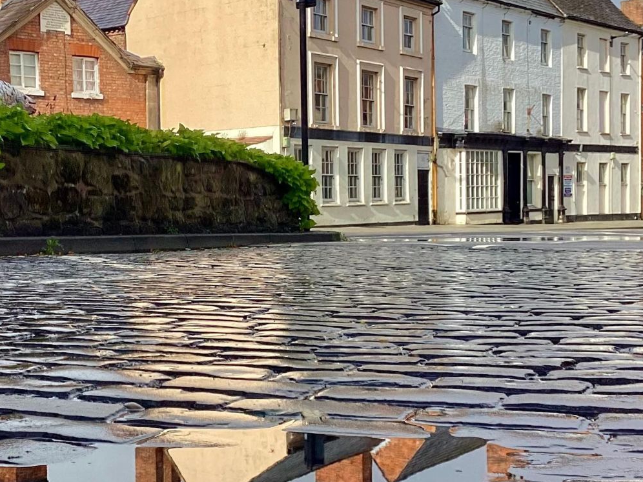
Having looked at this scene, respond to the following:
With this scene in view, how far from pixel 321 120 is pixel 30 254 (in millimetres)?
22476

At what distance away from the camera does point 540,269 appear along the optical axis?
1171 centimetres

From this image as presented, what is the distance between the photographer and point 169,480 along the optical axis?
2617mm

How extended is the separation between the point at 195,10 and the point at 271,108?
13.9ft

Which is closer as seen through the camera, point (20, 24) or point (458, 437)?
point (458, 437)

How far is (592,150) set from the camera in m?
51.1

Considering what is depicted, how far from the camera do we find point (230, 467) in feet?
9.01

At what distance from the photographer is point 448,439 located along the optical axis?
3206mm

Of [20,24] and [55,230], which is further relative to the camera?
[20,24]

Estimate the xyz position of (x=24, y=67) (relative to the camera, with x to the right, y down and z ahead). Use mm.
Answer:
(-8190, -4801, 31302)

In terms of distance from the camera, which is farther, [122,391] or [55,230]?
[55,230]

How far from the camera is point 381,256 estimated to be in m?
15.1

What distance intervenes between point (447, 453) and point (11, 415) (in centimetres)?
137

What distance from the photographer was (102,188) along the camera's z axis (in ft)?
53.3

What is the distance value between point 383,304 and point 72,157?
9.06 m

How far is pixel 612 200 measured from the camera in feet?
174

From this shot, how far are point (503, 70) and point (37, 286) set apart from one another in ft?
123

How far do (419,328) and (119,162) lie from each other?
1108cm

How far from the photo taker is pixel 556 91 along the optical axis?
158 feet

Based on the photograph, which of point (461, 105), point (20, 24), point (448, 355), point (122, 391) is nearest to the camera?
point (122, 391)

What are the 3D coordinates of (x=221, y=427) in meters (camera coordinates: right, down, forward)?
(-0.29, 0.54, 3.29)

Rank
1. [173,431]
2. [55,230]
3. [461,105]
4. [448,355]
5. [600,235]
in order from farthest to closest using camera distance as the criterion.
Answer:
1. [461,105]
2. [600,235]
3. [55,230]
4. [448,355]
5. [173,431]

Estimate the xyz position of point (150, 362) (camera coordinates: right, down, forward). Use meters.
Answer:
(-0.71, 0.51, 4.72)
